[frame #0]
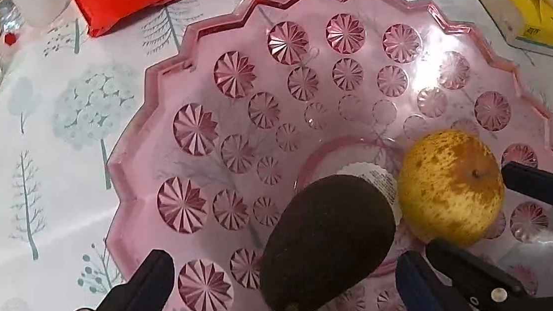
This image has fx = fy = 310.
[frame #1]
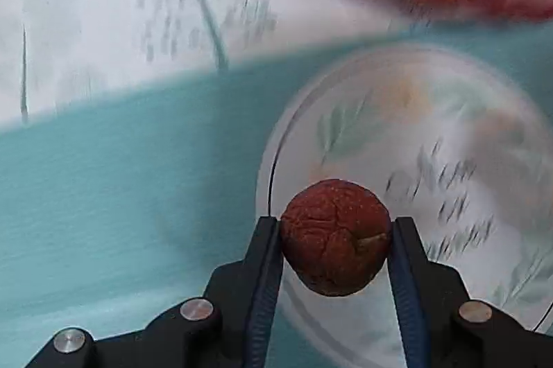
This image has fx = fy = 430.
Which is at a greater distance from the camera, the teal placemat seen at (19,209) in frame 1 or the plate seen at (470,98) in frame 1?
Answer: The plate.
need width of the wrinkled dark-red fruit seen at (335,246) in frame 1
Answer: Around 3.1 cm.
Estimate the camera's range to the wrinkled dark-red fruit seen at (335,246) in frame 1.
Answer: Around 10.7 cm.
